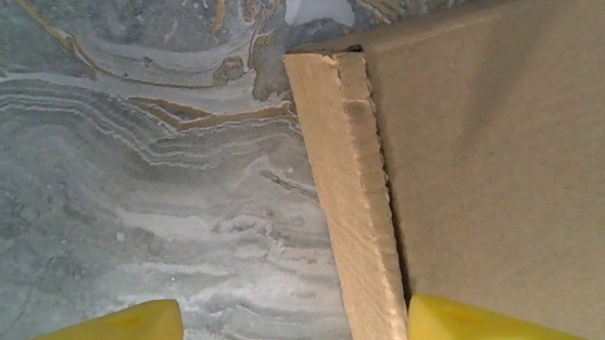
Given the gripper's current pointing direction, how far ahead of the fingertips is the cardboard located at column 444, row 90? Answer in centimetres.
2.3
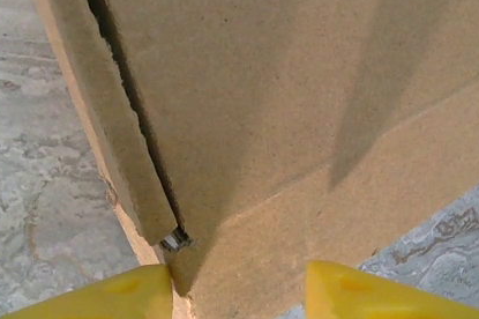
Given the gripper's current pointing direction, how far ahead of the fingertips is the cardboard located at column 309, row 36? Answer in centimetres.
2.2
